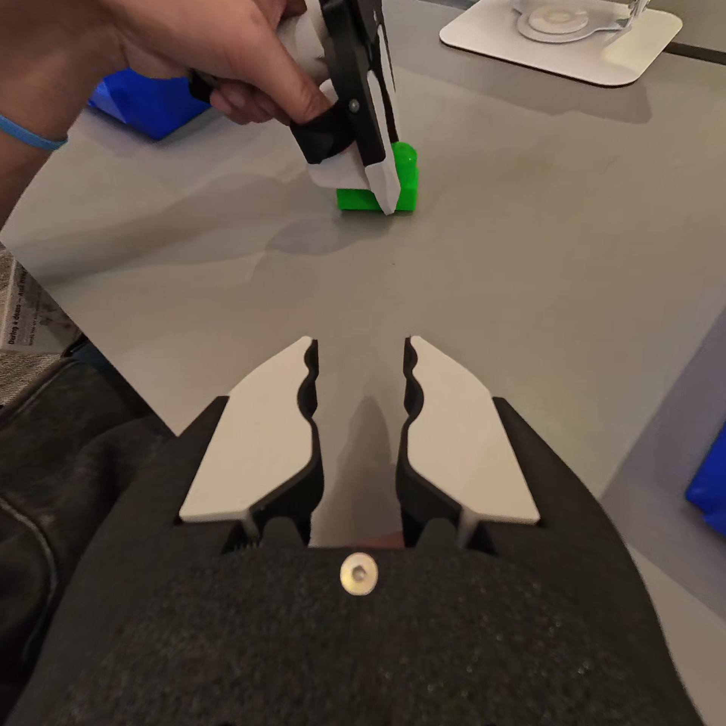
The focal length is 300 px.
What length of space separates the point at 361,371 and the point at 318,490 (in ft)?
0.41

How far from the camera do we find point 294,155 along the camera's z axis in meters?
0.30

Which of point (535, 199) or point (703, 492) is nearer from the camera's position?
point (703, 492)

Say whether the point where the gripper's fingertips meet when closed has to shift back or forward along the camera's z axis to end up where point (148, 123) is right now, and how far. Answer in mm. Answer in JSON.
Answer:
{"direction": "forward", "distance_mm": 163}

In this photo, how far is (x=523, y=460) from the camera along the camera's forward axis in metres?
0.07

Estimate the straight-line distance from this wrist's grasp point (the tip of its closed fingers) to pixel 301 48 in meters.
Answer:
0.17

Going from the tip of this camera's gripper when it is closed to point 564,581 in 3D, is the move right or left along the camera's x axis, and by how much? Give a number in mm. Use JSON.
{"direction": "right", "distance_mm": 35}

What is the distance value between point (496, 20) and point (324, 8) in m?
0.39

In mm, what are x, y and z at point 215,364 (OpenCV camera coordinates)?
(-100, 1, 207)

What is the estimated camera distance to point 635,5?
1.037 ft

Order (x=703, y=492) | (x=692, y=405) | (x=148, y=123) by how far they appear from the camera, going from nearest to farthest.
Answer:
(x=703, y=492) → (x=692, y=405) → (x=148, y=123)

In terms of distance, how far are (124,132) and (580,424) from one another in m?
0.51

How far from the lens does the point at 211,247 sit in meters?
0.25

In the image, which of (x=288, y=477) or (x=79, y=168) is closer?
(x=288, y=477)

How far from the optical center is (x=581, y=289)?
0.688 ft

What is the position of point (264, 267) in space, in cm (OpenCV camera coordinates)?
(-7.8, -7.6, 24.0)

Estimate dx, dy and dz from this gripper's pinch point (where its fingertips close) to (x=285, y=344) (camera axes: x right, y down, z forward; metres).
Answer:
(-0.053, -0.003, 0.066)

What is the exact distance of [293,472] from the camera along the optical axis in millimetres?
69

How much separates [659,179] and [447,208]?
0.560 ft

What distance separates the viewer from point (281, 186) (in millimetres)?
279

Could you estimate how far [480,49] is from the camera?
34.4 cm

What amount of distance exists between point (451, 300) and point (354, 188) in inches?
4.22

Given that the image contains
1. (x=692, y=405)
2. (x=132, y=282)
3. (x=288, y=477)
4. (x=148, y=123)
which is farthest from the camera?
(x=148, y=123)

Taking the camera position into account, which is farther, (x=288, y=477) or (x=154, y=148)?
(x=154, y=148)

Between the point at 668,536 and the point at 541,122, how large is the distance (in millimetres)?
342

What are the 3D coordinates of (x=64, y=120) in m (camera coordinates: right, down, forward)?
(-0.178, -0.144, 0.181)

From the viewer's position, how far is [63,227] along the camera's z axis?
0.28m
